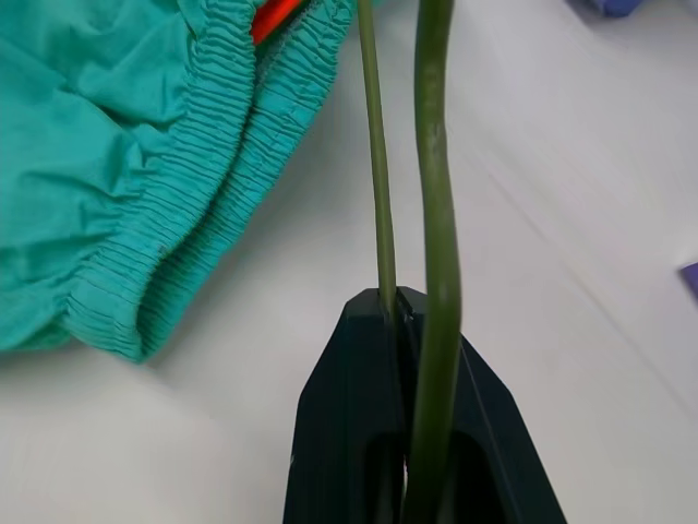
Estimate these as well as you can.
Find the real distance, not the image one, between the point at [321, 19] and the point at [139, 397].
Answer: I get 131 mm.
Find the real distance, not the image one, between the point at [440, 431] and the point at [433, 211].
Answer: I get 31 mm.
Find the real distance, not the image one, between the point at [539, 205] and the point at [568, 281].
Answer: I get 48 mm.
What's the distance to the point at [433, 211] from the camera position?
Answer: Roughly 60 mm.
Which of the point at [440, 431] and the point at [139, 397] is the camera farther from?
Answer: The farther one is the point at [139, 397].
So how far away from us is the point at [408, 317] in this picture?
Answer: Maybe 76 mm.
